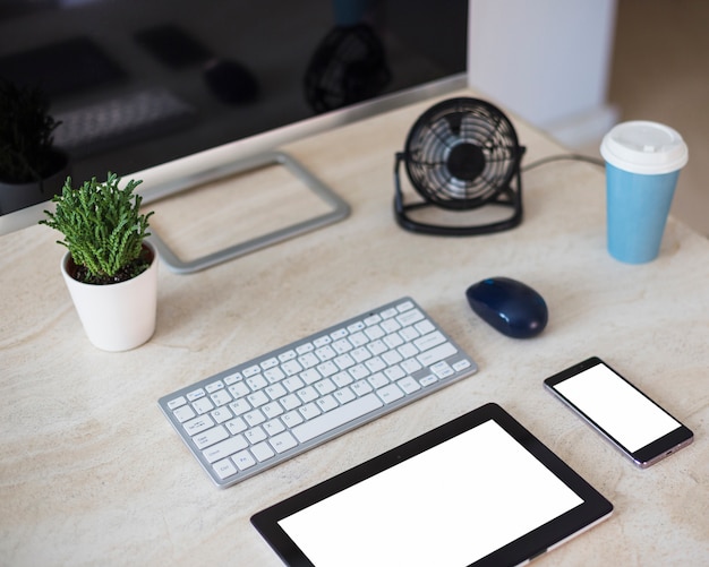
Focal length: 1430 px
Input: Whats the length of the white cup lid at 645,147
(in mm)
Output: The actual length of the white cup lid at 645,147 is close to 92 mm.
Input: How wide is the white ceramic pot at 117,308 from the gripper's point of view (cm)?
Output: The estimated width of the white ceramic pot at 117,308 is 11.2 cm.
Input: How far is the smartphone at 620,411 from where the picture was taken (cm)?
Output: Looking through the camera, the smartphone at 620,411 is about 135.4 cm away.
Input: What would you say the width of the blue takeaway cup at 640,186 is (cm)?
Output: In reality, the blue takeaway cup at 640,186 is 7.2 cm wide.
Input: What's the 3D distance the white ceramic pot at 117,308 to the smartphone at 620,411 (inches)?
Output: Between the white ceramic pot at 117,308 and the smartphone at 620,411, the distance is 19.6 in.
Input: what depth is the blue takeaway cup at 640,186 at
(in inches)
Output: Along the camera's viewing axis, the blue takeaway cup at 640,186 is 58.8 in out.
